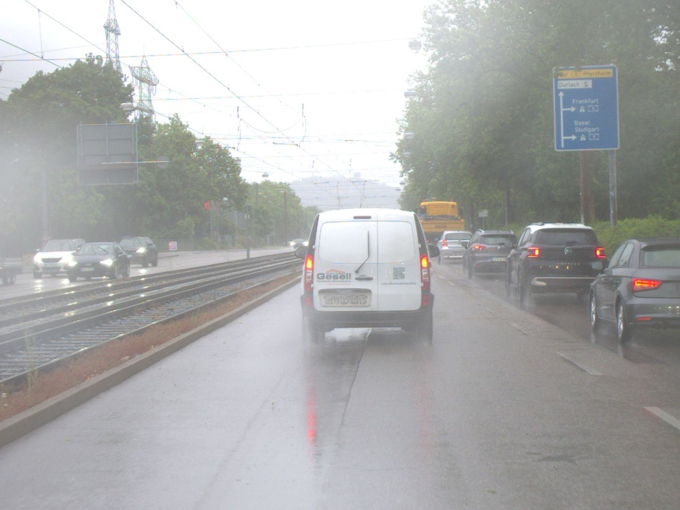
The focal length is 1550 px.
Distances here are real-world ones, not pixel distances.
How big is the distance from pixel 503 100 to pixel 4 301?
1613 inches

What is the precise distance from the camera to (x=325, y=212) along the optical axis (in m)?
19.5

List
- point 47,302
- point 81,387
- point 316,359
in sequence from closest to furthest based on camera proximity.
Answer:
1. point 81,387
2. point 316,359
3. point 47,302

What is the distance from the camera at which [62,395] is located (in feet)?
48.3

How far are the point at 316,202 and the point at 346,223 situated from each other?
463mm

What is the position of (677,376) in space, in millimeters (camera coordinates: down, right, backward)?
(1535, 4286, -19539)

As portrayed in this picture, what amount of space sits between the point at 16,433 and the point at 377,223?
8906 millimetres

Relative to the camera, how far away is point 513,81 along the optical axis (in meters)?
74.4

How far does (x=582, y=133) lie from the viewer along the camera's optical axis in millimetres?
62875

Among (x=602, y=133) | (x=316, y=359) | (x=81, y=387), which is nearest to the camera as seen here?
(x=81, y=387)

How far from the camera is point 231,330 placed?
2369cm

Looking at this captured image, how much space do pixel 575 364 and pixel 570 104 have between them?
46355 mm

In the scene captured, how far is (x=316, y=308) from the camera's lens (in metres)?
19.2

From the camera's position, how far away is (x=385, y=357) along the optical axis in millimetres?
19391

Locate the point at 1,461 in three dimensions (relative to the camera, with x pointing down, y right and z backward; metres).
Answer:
(1.37, -2.27, -10.42)

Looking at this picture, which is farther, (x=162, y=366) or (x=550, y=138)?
(x=550, y=138)

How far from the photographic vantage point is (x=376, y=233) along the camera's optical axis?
19425 mm

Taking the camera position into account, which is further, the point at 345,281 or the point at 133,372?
the point at 345,281

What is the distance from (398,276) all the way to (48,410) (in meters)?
6.59

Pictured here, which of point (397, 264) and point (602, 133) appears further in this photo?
point (602, 133)

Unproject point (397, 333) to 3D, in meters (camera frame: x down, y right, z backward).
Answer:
(1.01, 0.75, -19.95)

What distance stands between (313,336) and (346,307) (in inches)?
21.2

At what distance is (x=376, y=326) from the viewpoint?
19.3m
